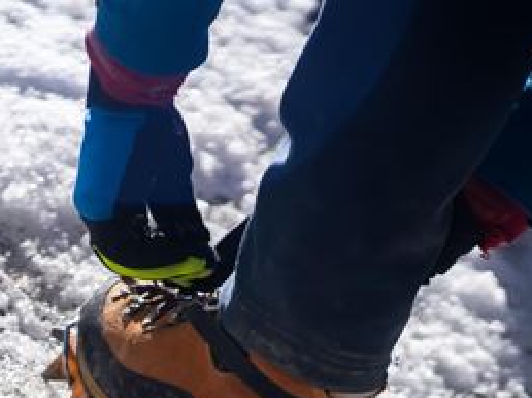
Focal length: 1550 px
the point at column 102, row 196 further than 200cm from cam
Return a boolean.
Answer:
False
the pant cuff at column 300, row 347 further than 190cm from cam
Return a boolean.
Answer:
False
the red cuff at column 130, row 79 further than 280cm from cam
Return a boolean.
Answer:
False
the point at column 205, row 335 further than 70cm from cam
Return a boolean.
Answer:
True
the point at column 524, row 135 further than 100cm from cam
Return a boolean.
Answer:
True
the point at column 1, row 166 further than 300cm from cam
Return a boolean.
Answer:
False
